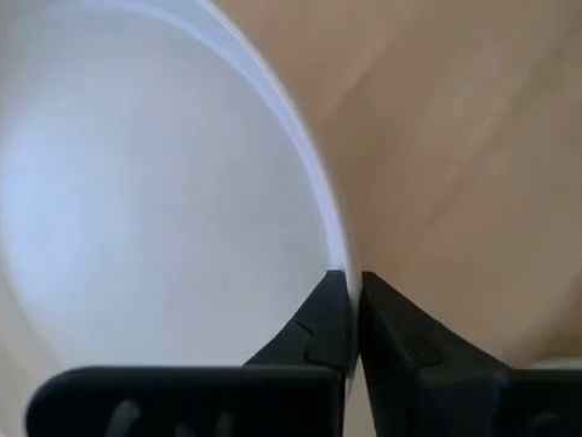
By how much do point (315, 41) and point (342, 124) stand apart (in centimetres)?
4.0

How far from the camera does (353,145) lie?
0.183 metres

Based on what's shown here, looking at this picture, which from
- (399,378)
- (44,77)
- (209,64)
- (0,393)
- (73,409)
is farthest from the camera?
(0,393)

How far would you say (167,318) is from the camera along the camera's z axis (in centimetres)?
14.9

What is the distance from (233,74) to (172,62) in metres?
0.022

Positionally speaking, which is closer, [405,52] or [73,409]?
[73,409]

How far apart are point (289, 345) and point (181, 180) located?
87 millimetres

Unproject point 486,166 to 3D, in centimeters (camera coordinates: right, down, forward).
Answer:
(9.1, -2.4, 17.5)

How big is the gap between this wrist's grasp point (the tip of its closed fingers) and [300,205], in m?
0.030

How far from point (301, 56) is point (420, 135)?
0.219ft

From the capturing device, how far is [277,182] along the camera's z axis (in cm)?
12.0

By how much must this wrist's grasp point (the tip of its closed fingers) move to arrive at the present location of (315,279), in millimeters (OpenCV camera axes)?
(-11, -2, 10)

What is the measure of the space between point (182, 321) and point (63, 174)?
72 millimetres

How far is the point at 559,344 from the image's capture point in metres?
0.173

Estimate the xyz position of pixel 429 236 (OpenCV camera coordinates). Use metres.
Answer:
(0.065, 0.008, 0.179)

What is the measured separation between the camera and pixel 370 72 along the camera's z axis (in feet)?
0.592

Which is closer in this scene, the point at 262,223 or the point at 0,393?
the point at 262,223

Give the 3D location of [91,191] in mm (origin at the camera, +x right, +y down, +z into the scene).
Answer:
(-74, -10, 152)

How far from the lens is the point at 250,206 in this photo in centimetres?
12.7

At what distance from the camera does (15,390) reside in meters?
0.166

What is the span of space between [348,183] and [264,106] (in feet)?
0.254

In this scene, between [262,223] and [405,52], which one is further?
[405,52]

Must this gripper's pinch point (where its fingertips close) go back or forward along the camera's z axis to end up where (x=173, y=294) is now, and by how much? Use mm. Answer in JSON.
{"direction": "forward", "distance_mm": 38}

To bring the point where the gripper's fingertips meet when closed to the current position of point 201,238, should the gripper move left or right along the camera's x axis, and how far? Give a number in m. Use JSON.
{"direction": "left", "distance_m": 0.049}

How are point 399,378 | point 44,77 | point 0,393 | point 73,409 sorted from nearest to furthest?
point 73,409 < point 399,378 < point 44,77 < point 0,393

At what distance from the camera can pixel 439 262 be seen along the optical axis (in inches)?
7.05

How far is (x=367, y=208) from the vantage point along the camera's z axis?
18.3cm
